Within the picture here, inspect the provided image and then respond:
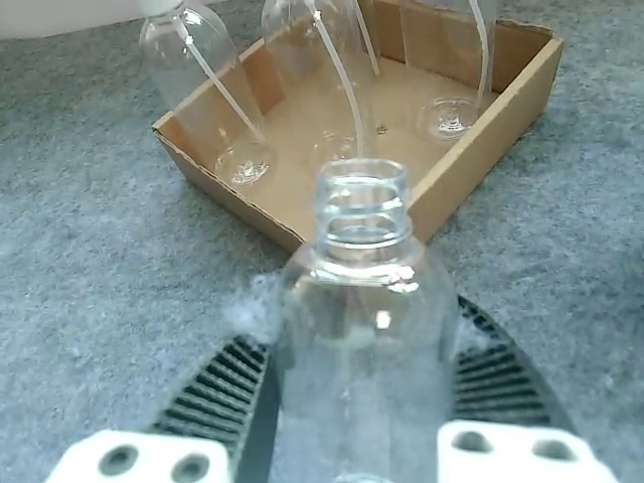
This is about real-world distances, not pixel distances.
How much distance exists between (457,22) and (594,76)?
101 millimetres

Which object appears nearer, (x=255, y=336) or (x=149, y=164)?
(x=255, y=336)

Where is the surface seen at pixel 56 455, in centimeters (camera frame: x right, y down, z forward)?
(-11.4, 9.3, 19.6)

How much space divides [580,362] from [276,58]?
0.17 m

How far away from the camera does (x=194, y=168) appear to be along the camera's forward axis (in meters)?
0.24

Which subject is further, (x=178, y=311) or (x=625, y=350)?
(x=178, y=311)

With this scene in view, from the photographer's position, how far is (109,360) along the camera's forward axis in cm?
21.7

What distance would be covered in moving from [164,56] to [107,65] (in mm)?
235

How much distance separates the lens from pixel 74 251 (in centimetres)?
26.7

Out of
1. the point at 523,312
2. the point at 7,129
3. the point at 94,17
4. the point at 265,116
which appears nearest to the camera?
the point at 523,312

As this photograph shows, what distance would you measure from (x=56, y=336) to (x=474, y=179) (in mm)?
222

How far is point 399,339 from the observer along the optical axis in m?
0.10

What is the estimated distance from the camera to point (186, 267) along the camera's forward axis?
24.1 centimetres

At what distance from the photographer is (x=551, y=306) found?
0.18 metres

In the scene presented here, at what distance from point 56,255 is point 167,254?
0.244 feet

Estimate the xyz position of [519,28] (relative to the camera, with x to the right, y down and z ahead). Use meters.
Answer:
(0.097, -0.104, 0.223)

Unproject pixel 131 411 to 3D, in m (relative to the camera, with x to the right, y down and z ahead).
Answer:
(-0.083, 0.075, 0.199)

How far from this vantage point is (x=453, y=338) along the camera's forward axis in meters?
0.11

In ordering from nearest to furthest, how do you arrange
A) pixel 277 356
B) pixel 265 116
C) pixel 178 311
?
pixel 277 356, pixel 178 311, pixel 265 116

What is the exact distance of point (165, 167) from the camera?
29.6cm

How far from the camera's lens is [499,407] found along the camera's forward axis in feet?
0.29

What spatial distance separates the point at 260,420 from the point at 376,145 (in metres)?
0.19

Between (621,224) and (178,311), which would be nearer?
(621,224)
